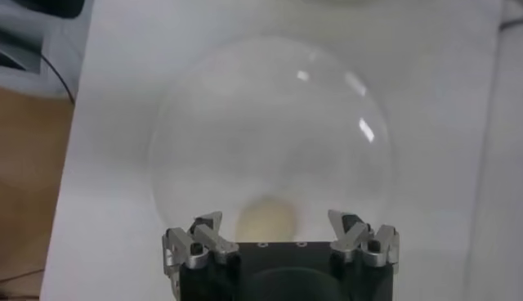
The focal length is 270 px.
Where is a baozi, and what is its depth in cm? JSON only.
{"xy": [267, 219], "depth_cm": 35.5}
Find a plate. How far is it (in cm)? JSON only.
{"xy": [270, 123], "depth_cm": 35.4}
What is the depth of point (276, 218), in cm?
35.7
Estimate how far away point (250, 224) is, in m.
0.350
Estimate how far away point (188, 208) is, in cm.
33.3
